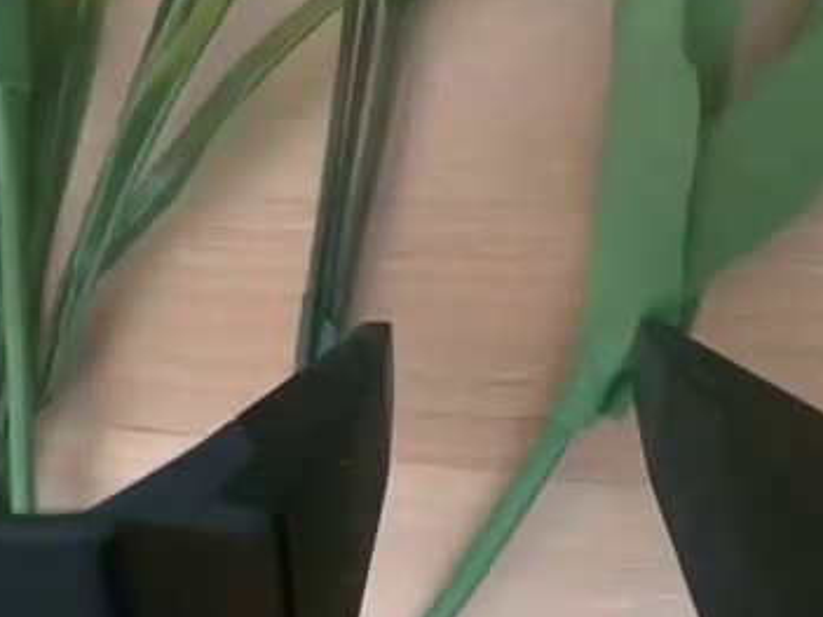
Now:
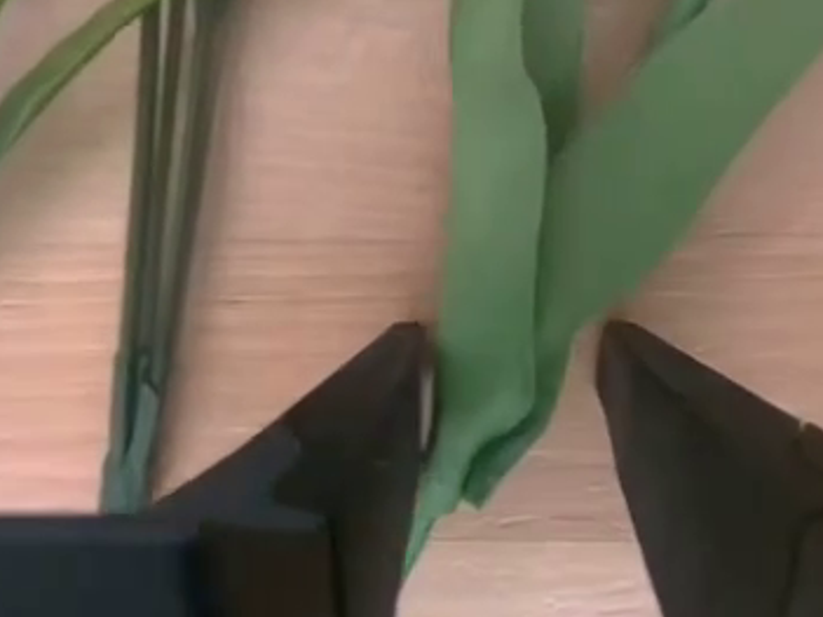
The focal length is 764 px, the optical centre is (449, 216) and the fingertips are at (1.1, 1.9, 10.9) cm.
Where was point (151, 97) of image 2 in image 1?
[346, 74]
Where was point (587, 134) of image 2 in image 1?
[737, 108]
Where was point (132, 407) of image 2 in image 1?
[315, 337]
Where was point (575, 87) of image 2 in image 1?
[728, 68]
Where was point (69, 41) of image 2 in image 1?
[287, 26]
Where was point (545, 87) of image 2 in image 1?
[701, 67]
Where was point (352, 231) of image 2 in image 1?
[515, 196]
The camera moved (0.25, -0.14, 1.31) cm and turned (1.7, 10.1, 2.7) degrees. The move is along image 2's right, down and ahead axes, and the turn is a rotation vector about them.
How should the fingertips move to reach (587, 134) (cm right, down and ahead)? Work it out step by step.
In image 1: (737, 108)
Lens distortion: small
Without the rotation = (737, 108) rotated by (-1.7, -10.1, -2.7) degrees = (586, 126)
Parallax in y = 126 - 134 = -8 px, too small to triangulate
Depth ~ 9.0 cm
Right of the camera = (x - centre x) * depth / focal length = (587 - 449) * 9.0 / 764 = 1.6 cm
Down from the camera = (y - centre y) * depth / focal length = (134 - 216) * 9.0 / 764 = -1.0 cm
From the fingertips = (right, down, depth) - fingertips = (1.6, -1.0, 9.0) - (1.1, 1.9, 10.9) = (0.5, -2.9, -1.9) cm
Between the fingers? no
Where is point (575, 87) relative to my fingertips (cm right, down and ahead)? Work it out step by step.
In image 1: (728, 68)
Lens distortion: small
Without the rotation = (728, 68) rotated by (-1.7, -10.1, -2.7) degrees = (576, 88)
Parallax in x = 576 - 575 = 1 px, too small to triangulate
Depth ~ 9.1 cm
Right of the camera = (x - centre x) * depth / focal length = (575 - 449) * 9.1 / 764 = 1.5 cm
Down from the camera = (y - centre y) * depth / focal length = (87 - 216) * 9.1 / 764 = -1.5 cm
From the fingertips = (right, down, depth) - fingertips = (1.5, -1.5, 9.1) - (1.1, 1.9, 10.9) = (0.4, -3.4, -1.8) cm
Between the fingers? no
